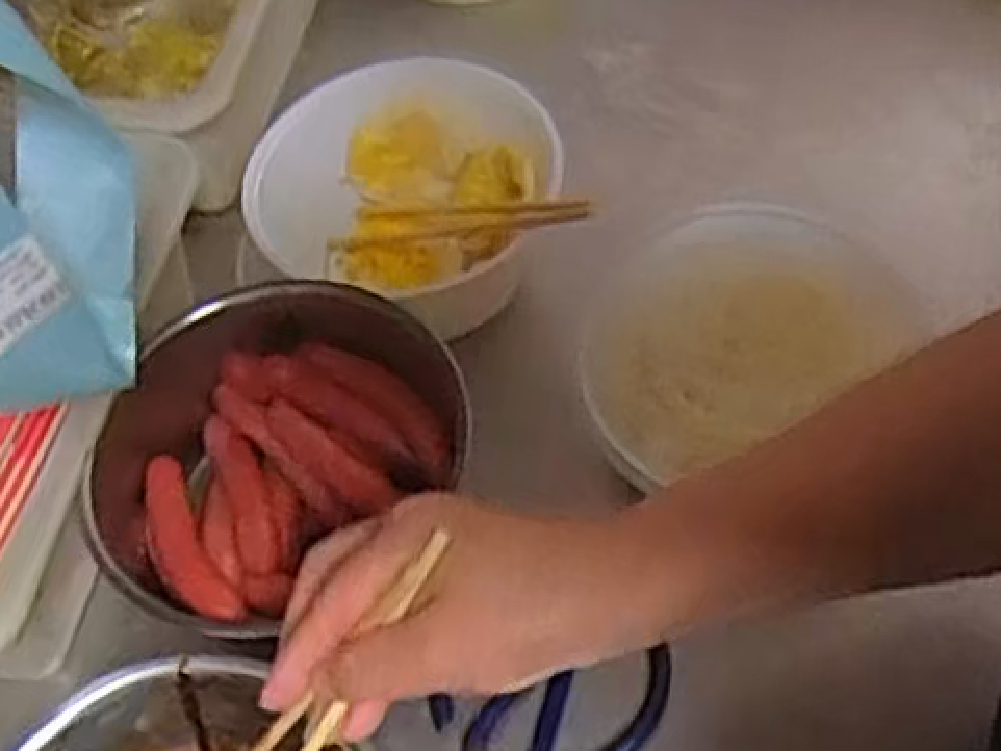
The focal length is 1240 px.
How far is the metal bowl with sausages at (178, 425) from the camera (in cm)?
59.9
